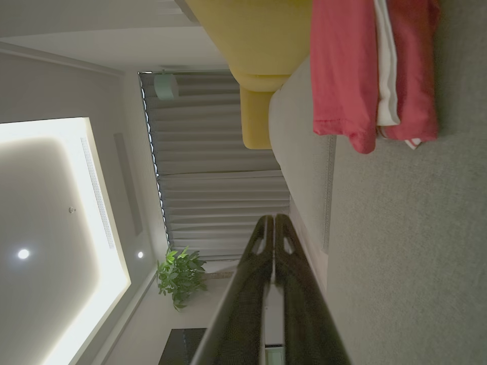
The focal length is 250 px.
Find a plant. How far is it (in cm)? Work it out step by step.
Location: (180, 271)
Edge pixels: (159, 292), (200, 260)
Apparent size = sqrt((200 - 159)^2 + (292 - 260)^2) = 52 px
True size: about 71.9 cm
Distance = focal length * true size / apparent size = 250 * 71.9 / 52 = 345.7 cm
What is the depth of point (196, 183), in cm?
385.3
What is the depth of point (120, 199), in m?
3.38
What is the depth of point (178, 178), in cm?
382.7
